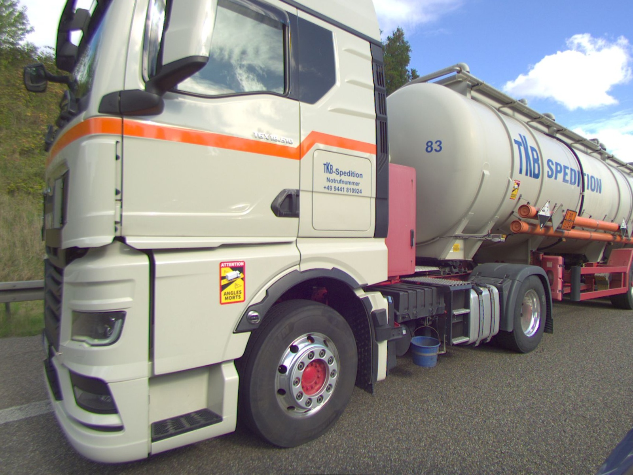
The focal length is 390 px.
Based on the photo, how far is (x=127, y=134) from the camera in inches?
83.5

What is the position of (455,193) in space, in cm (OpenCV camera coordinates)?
(166, -50, 462)

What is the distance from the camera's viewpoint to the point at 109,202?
2083 mm

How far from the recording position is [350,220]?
120 inches

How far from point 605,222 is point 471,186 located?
396 centimetres

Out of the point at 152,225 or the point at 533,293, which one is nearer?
the point at 152,225

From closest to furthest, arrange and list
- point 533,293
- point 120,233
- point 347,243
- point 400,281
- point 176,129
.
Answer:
point 120,233 < point 176,129 < point 347,243 < point 400,281 < point 533,293

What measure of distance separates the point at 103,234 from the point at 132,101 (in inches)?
26.5

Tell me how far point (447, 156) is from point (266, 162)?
2773 millimetres

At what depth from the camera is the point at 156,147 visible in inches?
86.2

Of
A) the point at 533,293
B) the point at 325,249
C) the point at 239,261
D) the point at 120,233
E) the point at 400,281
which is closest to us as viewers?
the point at 120,233

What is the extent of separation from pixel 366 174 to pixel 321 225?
61cm

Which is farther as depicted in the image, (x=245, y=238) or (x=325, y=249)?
(x=325, y=249)

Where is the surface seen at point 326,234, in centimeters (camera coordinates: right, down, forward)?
(8, -2, 294)

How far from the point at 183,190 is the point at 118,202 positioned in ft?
1.12

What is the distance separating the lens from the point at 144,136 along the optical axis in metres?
2.15

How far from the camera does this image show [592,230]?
6.64m

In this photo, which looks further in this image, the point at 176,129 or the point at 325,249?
the point at 325,249

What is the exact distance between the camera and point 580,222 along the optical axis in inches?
242

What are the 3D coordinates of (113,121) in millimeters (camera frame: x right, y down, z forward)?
(-1065, -585, 2094)

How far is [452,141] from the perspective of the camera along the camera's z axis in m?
4.58

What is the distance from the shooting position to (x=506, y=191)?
506 cm

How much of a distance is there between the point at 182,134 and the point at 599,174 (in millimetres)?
7638
